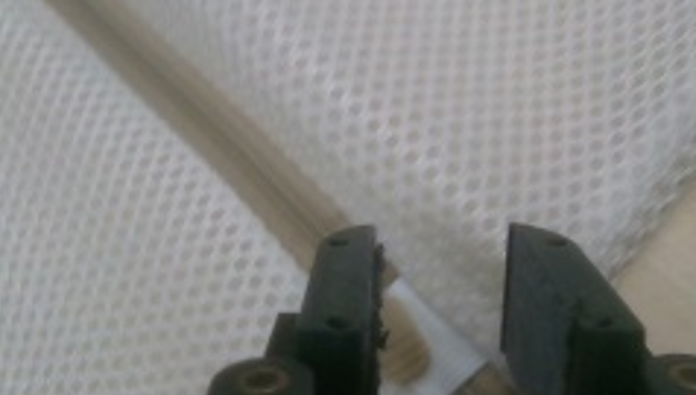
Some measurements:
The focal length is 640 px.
Query: Can you tell me which is farther away, point (302,253) or point (194,7)?
Result: Point (194,7) is deeper.
Query: How far does the zipper strip at (159,89) lie from the point of view of this shot?
Result: Depth: 165 mm.
Query: Is point (206,326) less than 190 mm away from where the picture was taken? True or false?
Result: True.
Query: If I'm looking through this camera, how far away is point (133,203)?
Result: About 141 mm.
Query: depth from camera for point (545,194)
Result: Estimated at 120 mm.
Query: How far does the camera sit from point (270,124)?
Result: Close to 152 mm.
Query: Is point (443,355) less than 280 mm from the camera? True or false?
Result: True.
Query: Measure how far point (545,194) and the zipper strip at (159,89) are from each other.
Result: 100 mm or so.
